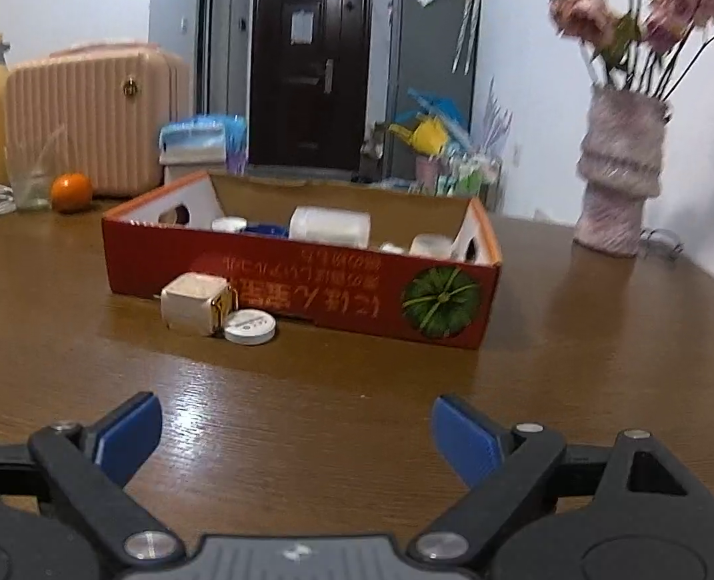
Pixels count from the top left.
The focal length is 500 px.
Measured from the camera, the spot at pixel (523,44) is 185.8 cm away.
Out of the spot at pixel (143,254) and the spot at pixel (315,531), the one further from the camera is the spot at pixel (143,254).
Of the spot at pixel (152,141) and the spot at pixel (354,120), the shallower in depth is the spot at pixel (152,141).
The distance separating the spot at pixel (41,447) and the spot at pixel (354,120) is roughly 495.0 cm.
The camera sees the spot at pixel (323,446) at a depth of 26.4 cm.
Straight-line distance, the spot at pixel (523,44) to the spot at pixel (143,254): 200.5 cm.
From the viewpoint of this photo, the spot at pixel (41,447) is 7.4 cm away.
